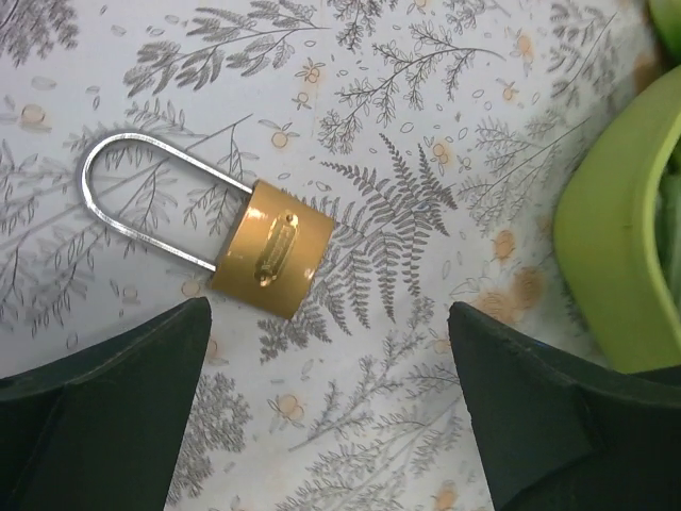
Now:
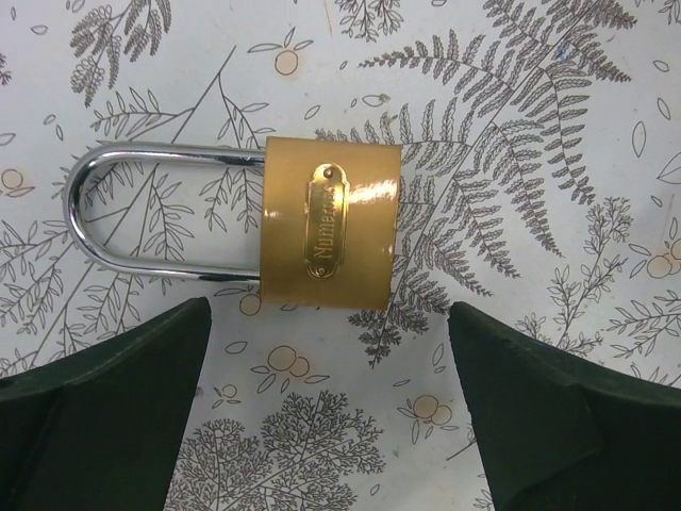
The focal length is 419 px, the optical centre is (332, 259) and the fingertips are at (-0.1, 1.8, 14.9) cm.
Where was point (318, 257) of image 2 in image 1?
[263, 270]
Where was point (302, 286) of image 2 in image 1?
[240, 287]
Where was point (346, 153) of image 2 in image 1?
[302, 211]
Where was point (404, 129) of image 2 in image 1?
[333, 211]
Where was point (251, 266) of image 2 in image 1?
[203, 261]
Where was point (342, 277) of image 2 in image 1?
[270, 289]
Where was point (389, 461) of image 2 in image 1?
[248, 444]
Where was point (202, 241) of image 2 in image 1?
[174, 228]
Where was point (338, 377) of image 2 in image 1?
[234, 364]
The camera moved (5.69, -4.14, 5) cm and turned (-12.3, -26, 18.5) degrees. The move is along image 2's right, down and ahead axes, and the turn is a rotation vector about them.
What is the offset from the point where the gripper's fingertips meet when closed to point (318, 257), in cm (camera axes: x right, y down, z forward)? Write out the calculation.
Match in image 1: (263, 270)
Lens distortion: small
With the camera's turn undone = (263, 270) rotated by (12.3, 26, -18.5) degrees = (447, 169)
Shift in x = 447 - 318 = 129 px
Pixels from centre = 447 - 332 = 115 px
Depth = (focal length × move right - pixels from centre × move ahead) / shift = (419 × 5.69 - 115 × 5) / 129 = (2384.11 - 575) / 129 = 1809.11 / 129 = 14.0 cm
Right of the camera = (x - centre x) × depth / focal length = (318 - 332) × 14.0 / 419 = -0.5 cm
Down from the camera = (y - centre y) × depth / focal length = (257 - 259) × 14.0 / 419 = -0.1 cm
From the fingertips = (right, down, depth) - fingertips = (-0.5, -0.1, 14.0) - (-0.1, 1.8, 14.9) = (-0.4, -1.9, -0.9) cm
Between the fingers? no
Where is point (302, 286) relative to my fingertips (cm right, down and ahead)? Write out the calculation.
Match in image 1: (240, 287)
Lens distortion: small
With the camera's turn undone = (240, 287) rotated by (12.3, 26, -18.5) degrees = (430, 193)
Shift in x = 430 - 302 = 128 px
Pixels from centre = 430 - 332 = 98 px
Depth = (focal length × move right - pixels from centre × move ahead) / shift = (419 × 5.69 - 98 × 5) / 128 = (2384.11 - 490) / 128 = 1894.11 / 128 = 14.8 cm
Right of the camera = (x - centre x) × depth / focal length = (302 - 332) × 14.8 / 419 = -1.1 cm
Down from the camera = (y - centre y) × depth / focal length = (286 - 259) × 14.8 / 419 = 1.0 cm
From the fingertips = (right, down, depth) - fingertips = (-1.1, 1.0, 14.8) - (-0.1, 1.8, 14.9) = (-1.0, -0.8, -0.1) cm
Between the fingers? maybe
